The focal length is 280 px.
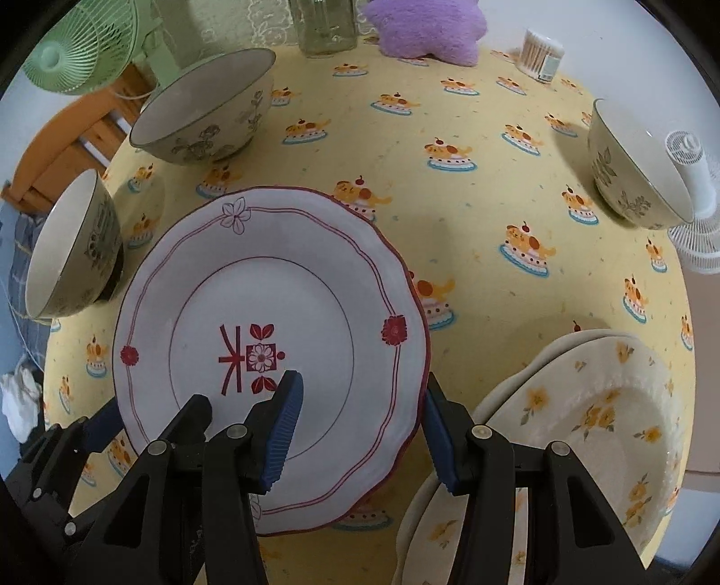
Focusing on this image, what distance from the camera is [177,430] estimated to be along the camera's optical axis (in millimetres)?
99

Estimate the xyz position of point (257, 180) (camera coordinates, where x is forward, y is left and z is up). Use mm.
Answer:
(180, 74, 95)

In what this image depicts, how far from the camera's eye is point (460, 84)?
203mm

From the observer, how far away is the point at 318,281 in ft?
0.450

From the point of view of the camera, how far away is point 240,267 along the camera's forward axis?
144 mm

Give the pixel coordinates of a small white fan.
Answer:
(693, 189)

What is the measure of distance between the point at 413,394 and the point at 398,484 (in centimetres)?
6.3

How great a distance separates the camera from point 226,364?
0.136 metres

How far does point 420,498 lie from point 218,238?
162mm

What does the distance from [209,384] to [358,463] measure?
92 millimetres

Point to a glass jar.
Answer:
(324,22)

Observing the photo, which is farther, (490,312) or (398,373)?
(490,312)

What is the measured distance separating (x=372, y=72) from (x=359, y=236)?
23.6 cm

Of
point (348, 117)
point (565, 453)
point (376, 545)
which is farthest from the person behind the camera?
point (348, 117)

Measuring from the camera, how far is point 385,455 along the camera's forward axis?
0.309 ft

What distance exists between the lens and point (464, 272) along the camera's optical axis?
15.0 centimetres

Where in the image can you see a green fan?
(76, 49)

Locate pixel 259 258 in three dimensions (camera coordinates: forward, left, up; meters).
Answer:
(0.143, 0.053, 0.027)

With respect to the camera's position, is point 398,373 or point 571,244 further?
point 571,244

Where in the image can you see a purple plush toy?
(428, 27)

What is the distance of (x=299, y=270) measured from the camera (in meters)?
0.140
